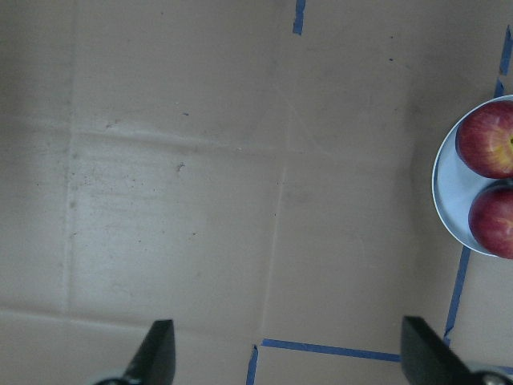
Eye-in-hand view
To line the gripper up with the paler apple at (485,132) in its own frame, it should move 21 centimeters right and 9 centimeters up.
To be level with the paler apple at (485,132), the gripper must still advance 21 centimeters.
